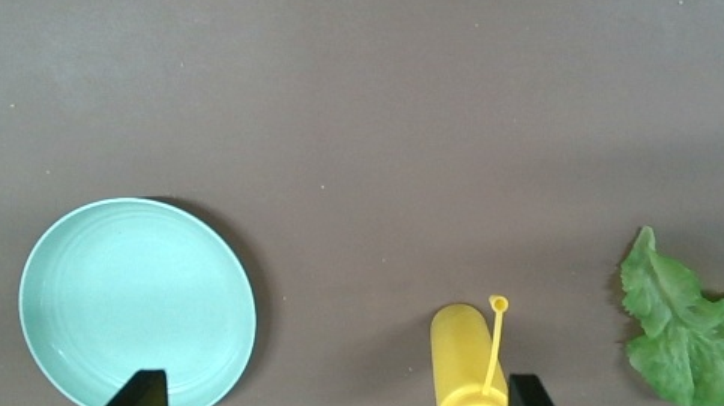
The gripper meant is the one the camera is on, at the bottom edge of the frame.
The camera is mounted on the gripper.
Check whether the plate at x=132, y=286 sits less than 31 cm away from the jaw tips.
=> No.
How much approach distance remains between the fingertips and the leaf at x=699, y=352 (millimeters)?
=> Around 297 mm forward.
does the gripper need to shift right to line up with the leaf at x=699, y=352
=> Yes.
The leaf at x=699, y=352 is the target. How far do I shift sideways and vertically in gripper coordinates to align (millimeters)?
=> Shift 276 mm right and 122 mm down.
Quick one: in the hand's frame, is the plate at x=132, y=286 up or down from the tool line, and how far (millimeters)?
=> Move the gripper 72 mm down.
